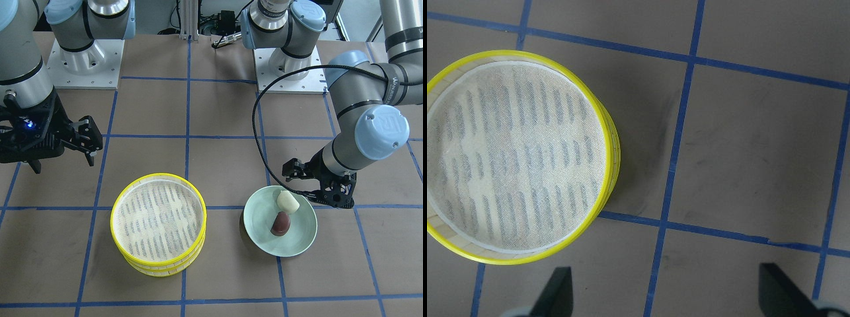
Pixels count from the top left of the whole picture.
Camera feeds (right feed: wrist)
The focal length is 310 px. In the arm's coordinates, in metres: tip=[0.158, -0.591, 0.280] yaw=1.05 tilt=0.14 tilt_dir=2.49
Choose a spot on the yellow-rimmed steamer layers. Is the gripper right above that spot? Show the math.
Yellow-rimmed steamer layers: pixel (514, 159)
Going straight down, the gripper lands at: (646, 207)
Gap right in the picture ≈ -0.151 m
Gap up in the picture ≈ 0.068 m
Picture right, in the arm's axes = (cos(yaw), sin(yaw)) = (cos(1.05), sin(1.05)) = (0.498, 0.867)
Picture up, in the arm's axes = (-sin(yaw), cos(yaw)) = (-0.867, 0.498)
Move = gap right × picture right + gap up × picture up = -0.151 × (0.498, 0.867) + 0.068 × (-0.867, 0.498) = (-0.134, -0.097) m
Goal = tip + move = (0.158, -0.591) + (-0.134, -0.097) = (0.024, -0.688) m
Distance to move = √((-0.134)² + (-0.097)²) = 0.165 m
Lined up (within 0.02 m)? 0.165 ≥ 0.02, so no
